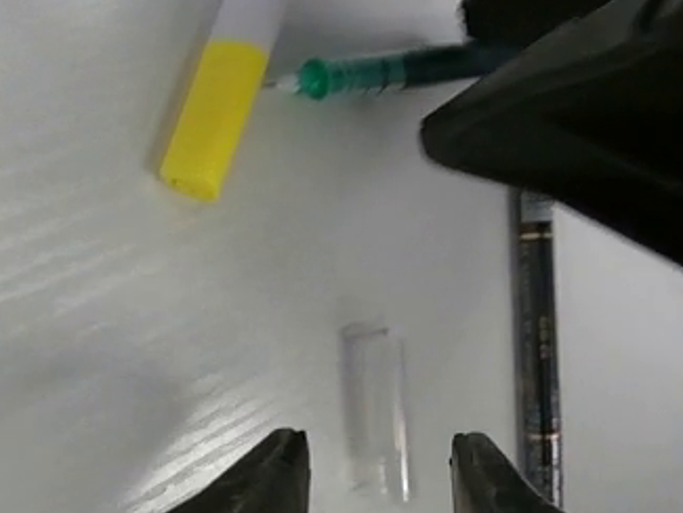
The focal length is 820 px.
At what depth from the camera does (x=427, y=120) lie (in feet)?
0.61

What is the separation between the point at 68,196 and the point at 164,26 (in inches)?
1.55

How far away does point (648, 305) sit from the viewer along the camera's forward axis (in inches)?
10.93

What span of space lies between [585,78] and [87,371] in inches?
4.09

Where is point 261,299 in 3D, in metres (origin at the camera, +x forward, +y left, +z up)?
(0.178, 0.017, -0.010)

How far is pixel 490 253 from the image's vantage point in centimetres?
22.7

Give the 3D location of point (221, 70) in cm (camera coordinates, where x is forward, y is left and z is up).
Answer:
(16.7, 2.3, 3.6)

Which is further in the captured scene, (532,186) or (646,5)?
(532,186)

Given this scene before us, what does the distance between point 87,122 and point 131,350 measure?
0.139ft

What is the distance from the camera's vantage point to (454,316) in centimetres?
21.6

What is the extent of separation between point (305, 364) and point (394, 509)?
0.150 ft

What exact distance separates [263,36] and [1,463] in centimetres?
9.7

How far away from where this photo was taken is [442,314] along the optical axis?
0.21 meters

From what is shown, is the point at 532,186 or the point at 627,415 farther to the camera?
the point at 627,415

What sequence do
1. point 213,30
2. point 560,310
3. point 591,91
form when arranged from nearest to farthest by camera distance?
point 591,91, point 213,30, point 560,310

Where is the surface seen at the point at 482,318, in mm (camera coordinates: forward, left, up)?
(223, -39, -17)

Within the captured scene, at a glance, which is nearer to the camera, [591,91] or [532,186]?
[591,91]

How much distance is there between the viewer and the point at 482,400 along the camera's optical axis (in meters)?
0.22

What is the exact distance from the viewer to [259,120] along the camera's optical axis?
0.18 meters

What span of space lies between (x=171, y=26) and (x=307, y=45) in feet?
0.11

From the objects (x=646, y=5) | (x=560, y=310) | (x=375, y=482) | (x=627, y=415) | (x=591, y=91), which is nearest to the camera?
(x=646, y=5)

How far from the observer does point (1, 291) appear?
0.477 ft

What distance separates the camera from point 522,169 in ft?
0.58
